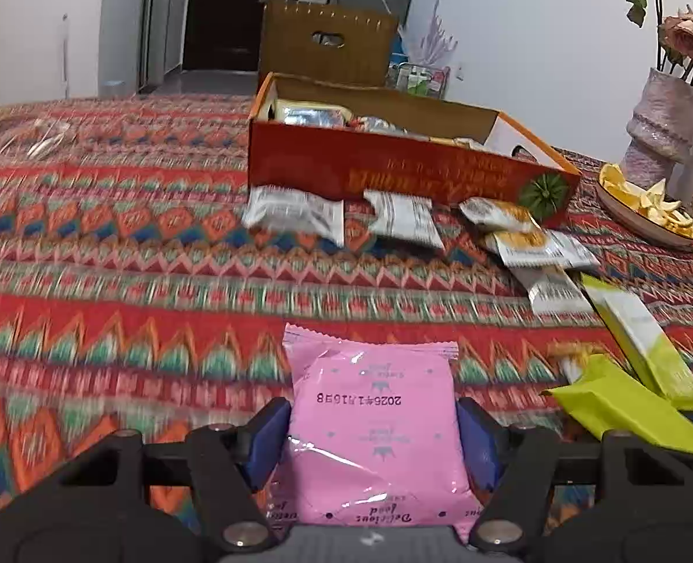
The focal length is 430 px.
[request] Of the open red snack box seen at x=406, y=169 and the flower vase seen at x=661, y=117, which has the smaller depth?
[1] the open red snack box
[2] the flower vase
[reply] [1]
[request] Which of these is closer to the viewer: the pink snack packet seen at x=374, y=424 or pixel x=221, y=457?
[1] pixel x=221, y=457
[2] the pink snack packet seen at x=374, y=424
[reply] [1]
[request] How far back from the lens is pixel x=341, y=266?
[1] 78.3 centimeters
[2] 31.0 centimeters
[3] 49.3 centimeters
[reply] [2]
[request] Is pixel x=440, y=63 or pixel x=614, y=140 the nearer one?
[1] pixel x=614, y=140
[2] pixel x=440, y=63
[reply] [1]
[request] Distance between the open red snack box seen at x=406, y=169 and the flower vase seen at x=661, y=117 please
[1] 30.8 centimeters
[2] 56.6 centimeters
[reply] [2]
